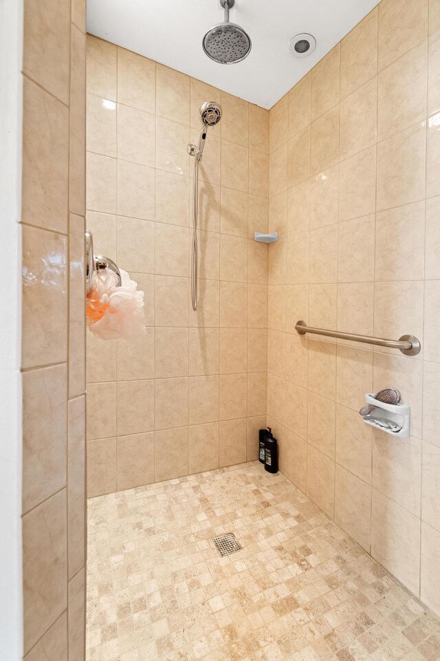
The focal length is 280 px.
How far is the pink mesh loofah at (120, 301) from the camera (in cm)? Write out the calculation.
Opposite edges: (108, 269), (108, 340)
Actual size ≈ 14.3 cm
Apparent size = 340 − 269 = 71 px
Depth = focal length × actual size / apparent size = 280 × 14.3 / 71 = 56.4 cm
